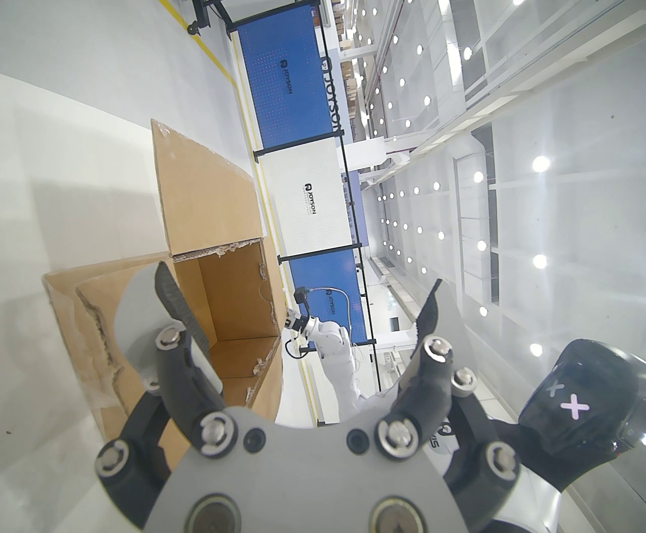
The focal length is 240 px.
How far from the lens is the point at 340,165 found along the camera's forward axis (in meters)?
2.892

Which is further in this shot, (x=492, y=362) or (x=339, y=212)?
(x=492, y=362)

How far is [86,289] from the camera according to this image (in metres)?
0.240

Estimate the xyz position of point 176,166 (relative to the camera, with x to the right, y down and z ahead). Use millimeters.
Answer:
(-125, -99, 224)

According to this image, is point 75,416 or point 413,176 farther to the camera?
point 413,176

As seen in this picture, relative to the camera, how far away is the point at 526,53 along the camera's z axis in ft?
9.790

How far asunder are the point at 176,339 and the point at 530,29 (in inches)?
207.13

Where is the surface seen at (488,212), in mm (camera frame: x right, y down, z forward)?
(3517, -1141, 4578)

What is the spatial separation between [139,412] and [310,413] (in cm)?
408.2

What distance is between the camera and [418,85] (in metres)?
5.289

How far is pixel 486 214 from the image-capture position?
4.628 meters

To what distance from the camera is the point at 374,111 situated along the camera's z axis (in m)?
7.162

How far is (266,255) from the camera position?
506 millimetres

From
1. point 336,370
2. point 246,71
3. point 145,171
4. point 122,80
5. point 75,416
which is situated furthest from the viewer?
point 246,71

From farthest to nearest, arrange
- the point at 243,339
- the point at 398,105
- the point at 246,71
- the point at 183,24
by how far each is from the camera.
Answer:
the point at 398,105
the point at 246,71
the point at 183,24
the point at 243,339

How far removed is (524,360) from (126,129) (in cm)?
602.2

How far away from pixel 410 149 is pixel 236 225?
651.1 cm

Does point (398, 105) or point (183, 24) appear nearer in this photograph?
point (183, 24)

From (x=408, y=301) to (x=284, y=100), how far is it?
19.457 ft

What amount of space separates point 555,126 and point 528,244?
1799 mm

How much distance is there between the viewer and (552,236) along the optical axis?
3.478 meters

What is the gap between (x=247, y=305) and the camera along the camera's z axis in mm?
529

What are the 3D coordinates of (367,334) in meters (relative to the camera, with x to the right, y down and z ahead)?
(0.813, 0.889, 3.359)
